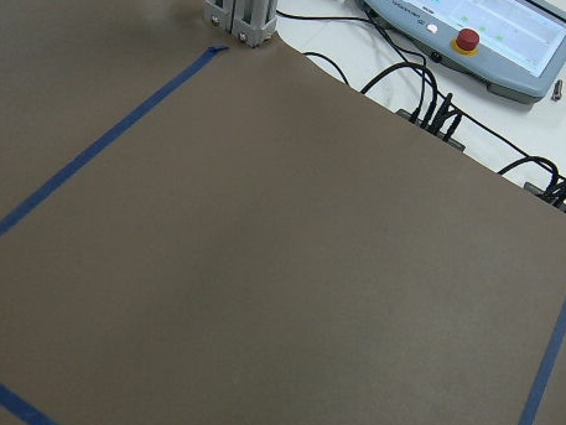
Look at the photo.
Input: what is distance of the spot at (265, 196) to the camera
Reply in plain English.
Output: The image puts the spot at (265, 196) at a depth of 48.1 cm.
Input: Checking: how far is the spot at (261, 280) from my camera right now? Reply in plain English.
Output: In camera coordinates, the spot at (261, 280) has a depth of 43.6 cm.
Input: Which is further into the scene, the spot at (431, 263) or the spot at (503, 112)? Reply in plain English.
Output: Of the spot at (431, 263) and the spot at (503, 112), the one sitting further away is the spot at (503, 112).
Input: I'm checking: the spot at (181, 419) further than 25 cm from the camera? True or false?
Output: true
